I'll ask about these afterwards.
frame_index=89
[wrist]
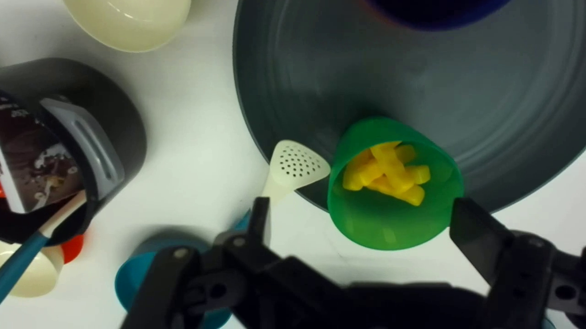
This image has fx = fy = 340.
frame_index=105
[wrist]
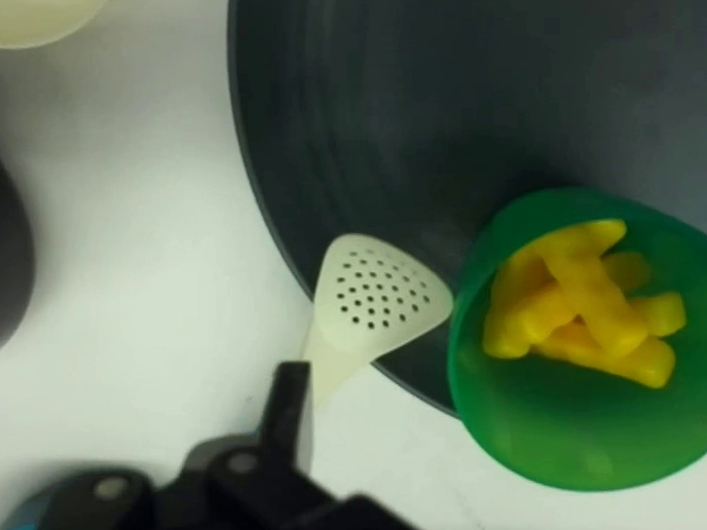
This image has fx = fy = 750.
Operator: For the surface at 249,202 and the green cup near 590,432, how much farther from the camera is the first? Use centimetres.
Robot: approximately 4.9 centimetres
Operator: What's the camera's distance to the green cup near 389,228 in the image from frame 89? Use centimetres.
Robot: approximately 23.0 centimetres
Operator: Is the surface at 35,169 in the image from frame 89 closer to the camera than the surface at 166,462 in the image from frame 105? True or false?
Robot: true
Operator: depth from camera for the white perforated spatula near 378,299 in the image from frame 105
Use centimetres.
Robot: approximately 22.1 centimetres
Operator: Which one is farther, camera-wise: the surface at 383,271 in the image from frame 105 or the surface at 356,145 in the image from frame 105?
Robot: the surface at 356,145 in the image from frame 105
